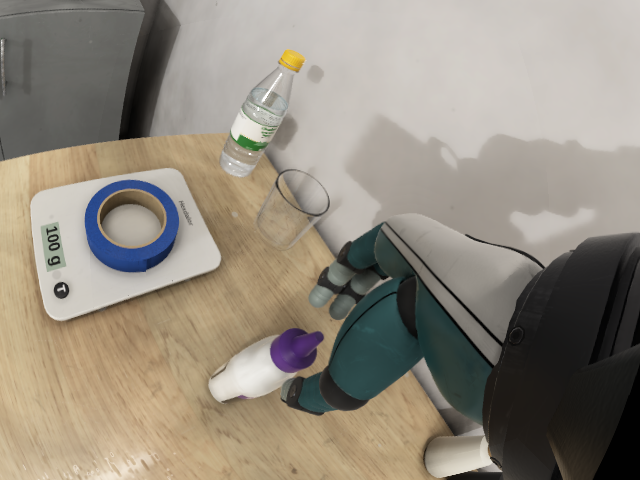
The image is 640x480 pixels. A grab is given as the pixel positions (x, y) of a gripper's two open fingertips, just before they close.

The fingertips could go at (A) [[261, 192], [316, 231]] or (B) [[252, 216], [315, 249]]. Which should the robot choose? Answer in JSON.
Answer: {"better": "A", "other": "slips"}

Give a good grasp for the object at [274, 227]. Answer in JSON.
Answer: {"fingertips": [[267, 185], [319, 224]]}

